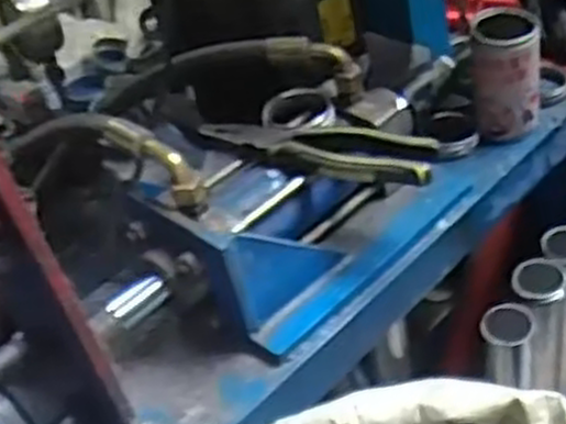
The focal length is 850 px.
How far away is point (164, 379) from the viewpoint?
0.67 m

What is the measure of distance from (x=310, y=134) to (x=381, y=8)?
0.21 m

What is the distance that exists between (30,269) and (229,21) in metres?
0.40

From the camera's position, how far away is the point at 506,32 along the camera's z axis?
76.0 centimetres

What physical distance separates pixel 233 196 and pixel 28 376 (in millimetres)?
197

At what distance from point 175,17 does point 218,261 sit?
1.200 ft

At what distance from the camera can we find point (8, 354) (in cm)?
59.5

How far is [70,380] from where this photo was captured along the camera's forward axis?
593mm

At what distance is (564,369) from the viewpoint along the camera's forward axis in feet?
3.09

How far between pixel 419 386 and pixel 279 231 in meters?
0.17

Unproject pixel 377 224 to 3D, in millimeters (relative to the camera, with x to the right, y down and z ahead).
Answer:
(81, 11, 730)

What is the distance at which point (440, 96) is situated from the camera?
31.23 inches

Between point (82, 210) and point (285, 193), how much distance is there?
0.29 m

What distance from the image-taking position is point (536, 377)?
0.91 m

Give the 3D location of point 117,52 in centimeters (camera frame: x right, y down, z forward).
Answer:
(-19.0, -18.8, 108.4)

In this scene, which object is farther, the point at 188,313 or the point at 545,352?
the point at 545,352

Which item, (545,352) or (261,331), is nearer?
(261,331)

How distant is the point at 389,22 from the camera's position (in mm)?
840

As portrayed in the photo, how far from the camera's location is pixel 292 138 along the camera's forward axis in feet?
2.25

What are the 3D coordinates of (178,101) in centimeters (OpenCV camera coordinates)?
(-11.0, -12.1, 99.0)
